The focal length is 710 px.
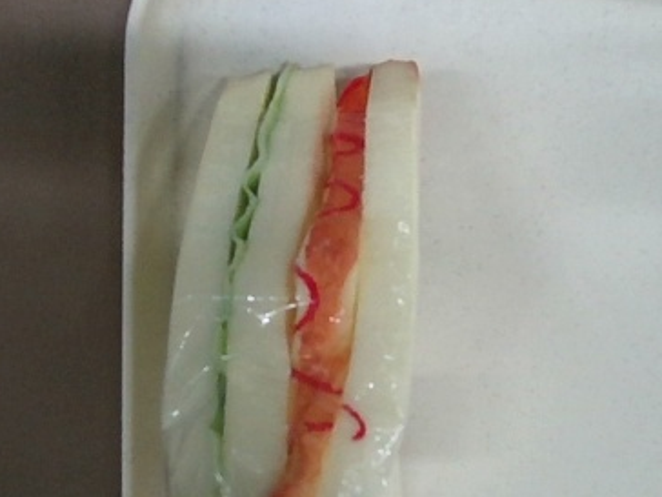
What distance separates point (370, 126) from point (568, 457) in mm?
132

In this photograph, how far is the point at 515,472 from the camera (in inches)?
8.61

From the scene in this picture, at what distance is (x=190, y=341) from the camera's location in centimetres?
13.2

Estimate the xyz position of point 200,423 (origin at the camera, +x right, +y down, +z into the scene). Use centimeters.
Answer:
(-2.2, 3.0, 12.4)

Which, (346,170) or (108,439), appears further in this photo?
(108,439)

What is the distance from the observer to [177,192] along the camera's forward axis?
0.620ft

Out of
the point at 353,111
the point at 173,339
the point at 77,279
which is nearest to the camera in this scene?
the point at 173,339

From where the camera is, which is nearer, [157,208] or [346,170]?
[346,170]

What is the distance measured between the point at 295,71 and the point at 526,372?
4.35 inches

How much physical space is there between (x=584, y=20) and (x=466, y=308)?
8.4 centimetres

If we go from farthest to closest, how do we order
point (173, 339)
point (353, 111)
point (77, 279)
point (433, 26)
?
point (77, 279) > point (433, 26) > point (353, 111) > point (173, 339)

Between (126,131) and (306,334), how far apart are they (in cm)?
8.8

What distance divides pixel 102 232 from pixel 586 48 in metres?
0.138

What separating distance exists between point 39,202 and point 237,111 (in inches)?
2.63

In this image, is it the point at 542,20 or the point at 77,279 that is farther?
the point at 77,279

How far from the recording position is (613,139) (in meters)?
0.188

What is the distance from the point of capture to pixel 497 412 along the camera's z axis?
0.696 ft

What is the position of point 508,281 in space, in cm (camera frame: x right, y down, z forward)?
(5.1, 0.9, 19.9)

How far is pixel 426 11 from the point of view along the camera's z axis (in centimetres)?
17.7

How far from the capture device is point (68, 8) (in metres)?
0.178

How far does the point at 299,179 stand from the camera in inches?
5.68

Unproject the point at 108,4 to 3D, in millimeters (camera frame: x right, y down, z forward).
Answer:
(-55, -60, 178)

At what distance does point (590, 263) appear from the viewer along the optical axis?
198 millimetres
